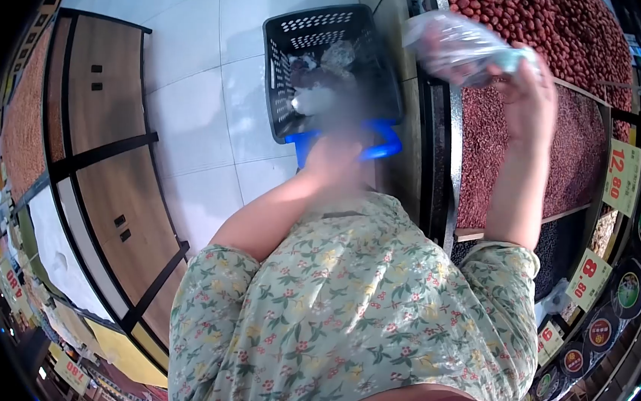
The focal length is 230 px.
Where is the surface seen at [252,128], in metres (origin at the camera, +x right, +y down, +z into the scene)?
(-0.400, -0.413, 1.263)

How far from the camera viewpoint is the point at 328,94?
3.105ft

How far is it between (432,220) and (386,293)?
42.0 cm

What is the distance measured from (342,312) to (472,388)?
0.464 ft

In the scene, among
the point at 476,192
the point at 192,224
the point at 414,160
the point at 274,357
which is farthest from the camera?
the point at 192,224

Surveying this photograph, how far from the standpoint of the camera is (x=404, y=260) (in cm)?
24.1

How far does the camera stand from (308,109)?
3.214 ft

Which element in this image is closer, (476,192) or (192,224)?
(476,192)

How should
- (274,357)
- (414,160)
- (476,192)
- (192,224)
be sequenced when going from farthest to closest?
(192,224) > (414,160) > (476,192) > (274,357)

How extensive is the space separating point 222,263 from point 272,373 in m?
0.147

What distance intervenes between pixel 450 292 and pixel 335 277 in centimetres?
12.6

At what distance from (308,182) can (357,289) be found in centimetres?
23.0

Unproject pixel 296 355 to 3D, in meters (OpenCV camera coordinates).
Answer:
(-0.021, 0.119, 0.150)

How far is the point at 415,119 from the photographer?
575mm

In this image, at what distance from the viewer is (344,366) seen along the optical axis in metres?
0.146

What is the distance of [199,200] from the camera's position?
4.687 ft

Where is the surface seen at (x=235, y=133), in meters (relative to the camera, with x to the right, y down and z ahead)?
(-0.508, -0.397, 1.279)

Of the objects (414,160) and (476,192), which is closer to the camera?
(476,192)

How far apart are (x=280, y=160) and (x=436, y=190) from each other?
95.9 cm

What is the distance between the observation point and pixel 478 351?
0.456 ft

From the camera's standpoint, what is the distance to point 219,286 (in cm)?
22.4

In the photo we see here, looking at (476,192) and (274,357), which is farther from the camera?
(476,192)

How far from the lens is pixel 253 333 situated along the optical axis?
6.57 inches
